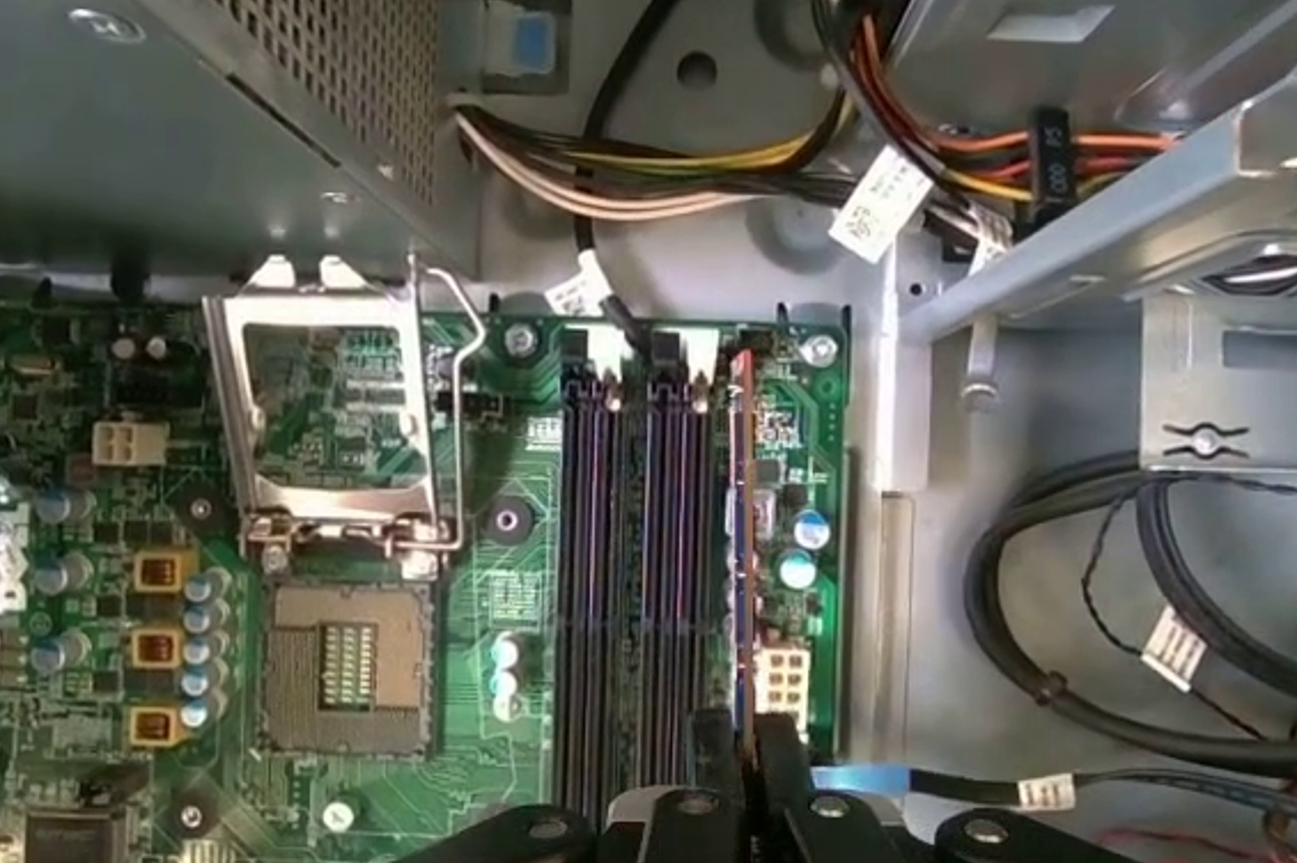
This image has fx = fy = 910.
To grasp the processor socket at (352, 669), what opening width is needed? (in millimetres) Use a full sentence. The span of the processor socket at (352, 669) from edge to edge is 39 mm.
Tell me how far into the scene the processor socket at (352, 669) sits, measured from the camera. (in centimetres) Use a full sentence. Measured from the camera, the processor socket at (352, 669) is 21.9 cm away.
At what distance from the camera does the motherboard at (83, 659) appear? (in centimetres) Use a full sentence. The depth of the motherboard at (83, 659) is 22.0 cm.
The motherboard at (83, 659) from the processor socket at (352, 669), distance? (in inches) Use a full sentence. The motherboard at (83, 659) and the processor socket at (352, 669) are 2.6 in apart.
